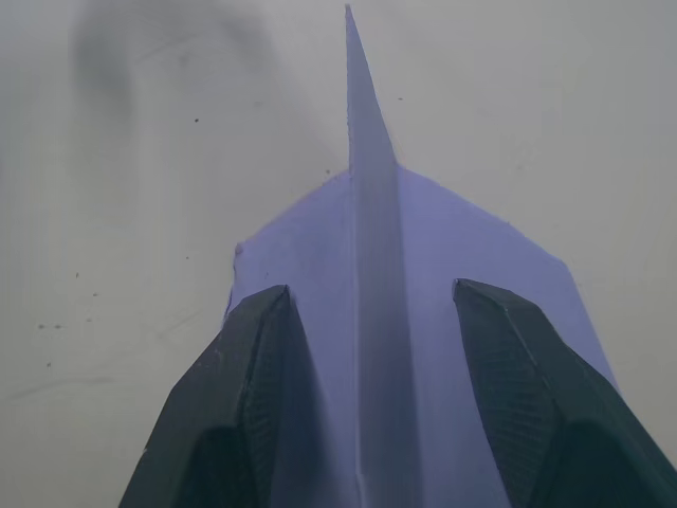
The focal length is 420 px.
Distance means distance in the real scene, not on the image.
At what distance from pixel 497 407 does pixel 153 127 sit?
0.487 ft

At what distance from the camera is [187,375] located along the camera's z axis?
2.57 inches

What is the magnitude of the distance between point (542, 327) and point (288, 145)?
10.6 centimetres

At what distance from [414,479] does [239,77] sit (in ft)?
0.515

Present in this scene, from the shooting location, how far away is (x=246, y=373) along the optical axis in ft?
0.211

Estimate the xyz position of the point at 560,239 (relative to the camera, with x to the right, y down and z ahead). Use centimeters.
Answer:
(6.6, -0.3, 12.3)

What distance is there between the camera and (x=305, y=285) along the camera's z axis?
3.89 inches

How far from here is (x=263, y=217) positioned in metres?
0.128

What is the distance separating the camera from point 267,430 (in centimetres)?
6.9

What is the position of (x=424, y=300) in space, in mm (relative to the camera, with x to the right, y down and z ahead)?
(21, 12, 102)

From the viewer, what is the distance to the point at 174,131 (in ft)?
0.504

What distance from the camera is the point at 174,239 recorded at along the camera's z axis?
12.4cm

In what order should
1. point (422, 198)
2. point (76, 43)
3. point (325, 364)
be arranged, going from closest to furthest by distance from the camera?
point (325, 364), point (422, 198), point (76, 43)

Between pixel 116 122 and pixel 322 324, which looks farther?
pixel 116 122

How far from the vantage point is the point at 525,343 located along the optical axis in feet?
0.220

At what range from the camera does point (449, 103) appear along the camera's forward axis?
159 mm

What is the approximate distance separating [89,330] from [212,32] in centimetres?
14.4

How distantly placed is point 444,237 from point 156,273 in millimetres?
82

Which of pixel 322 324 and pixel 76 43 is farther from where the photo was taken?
pixel 76 43

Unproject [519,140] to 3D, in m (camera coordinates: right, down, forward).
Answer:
(0.065, -0.040, 0.147)

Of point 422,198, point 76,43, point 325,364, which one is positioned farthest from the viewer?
point 76,43

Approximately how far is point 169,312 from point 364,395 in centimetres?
5.8

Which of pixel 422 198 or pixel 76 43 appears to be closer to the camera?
pixel 422 198
